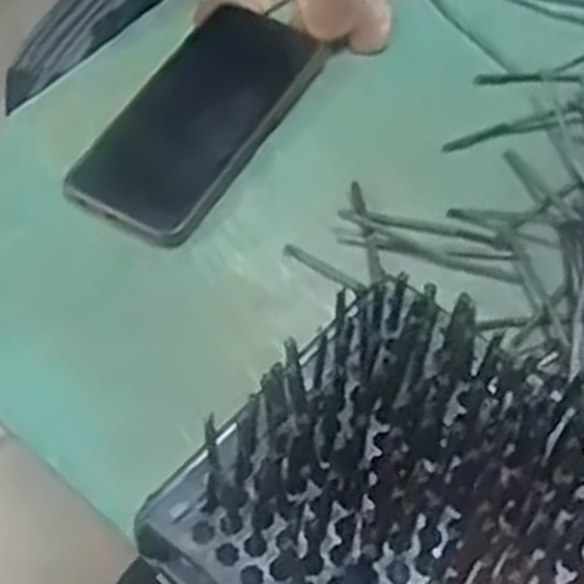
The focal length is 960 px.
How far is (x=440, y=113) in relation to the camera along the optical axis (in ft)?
1.781

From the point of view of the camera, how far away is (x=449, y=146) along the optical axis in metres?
0.532

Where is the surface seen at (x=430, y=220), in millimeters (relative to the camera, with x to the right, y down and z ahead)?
(72, -37, 506)

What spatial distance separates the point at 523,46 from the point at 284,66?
0.456 feet

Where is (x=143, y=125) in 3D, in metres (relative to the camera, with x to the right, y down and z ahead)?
(-0.082, -0.091, 0.534)

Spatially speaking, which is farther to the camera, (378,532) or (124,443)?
(124,443)

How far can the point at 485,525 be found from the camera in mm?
329

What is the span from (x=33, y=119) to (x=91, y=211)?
8.3 cm

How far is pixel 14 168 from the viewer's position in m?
0.529

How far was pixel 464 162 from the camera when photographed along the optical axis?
1.724 ft

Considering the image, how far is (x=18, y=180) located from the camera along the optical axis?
1.721ft

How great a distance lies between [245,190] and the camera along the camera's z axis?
1.693ft

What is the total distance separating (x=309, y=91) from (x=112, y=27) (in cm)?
13.0

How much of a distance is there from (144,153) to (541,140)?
0.708 feet

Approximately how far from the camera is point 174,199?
50.8 centimetres

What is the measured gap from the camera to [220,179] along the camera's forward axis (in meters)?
0.517

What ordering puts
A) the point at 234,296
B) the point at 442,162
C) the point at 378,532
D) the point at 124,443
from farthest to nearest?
the point at 442,162
the point at 234,296
the point at 124,443
the point at 378,532

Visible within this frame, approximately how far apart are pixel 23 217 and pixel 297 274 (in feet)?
0.498

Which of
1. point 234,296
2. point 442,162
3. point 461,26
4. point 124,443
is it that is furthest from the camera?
point 461,26

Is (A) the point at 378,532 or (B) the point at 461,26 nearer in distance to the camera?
(A) the point at 378,532

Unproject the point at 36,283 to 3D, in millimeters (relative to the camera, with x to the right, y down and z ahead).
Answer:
(-129, -4, 479)

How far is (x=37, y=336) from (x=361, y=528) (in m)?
0.207

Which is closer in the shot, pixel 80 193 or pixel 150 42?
pixel 80 193
